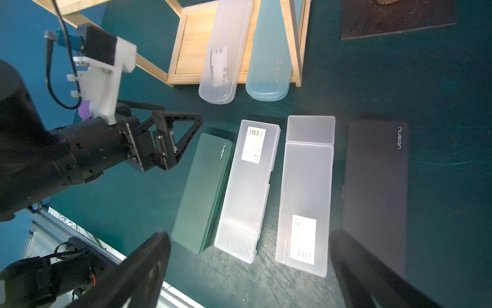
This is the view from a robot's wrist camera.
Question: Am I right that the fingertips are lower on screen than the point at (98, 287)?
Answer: No.

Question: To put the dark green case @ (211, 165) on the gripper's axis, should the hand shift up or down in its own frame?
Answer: The gripper should go down.

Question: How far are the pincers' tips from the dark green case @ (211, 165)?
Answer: About 23.9 centimeters straight-line.

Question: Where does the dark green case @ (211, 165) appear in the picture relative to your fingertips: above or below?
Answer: The dark green case @ (211, 165) appears above the fingertips in the picture.

